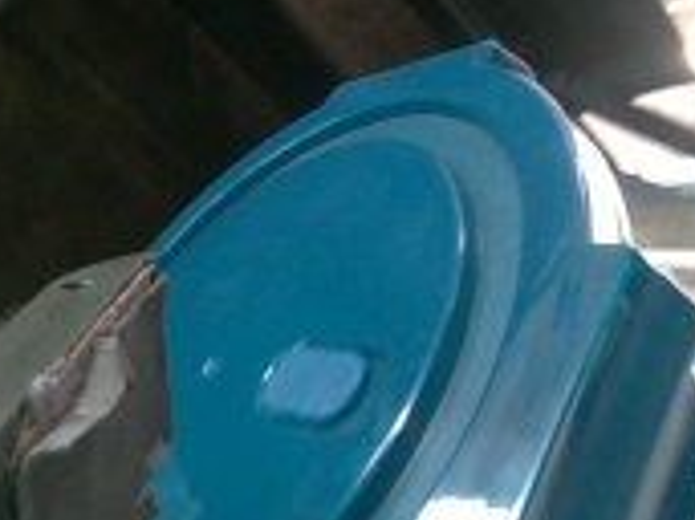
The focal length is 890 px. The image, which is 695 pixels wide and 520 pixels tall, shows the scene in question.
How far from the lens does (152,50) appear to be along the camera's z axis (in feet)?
4.196

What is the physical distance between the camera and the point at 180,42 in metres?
1.301

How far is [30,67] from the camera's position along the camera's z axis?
1.183 metres

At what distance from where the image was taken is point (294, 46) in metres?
1.405

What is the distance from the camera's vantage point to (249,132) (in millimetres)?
1380

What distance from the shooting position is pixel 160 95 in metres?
1.293

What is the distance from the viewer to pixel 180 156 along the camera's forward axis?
4.322ft

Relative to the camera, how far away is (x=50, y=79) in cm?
120.1
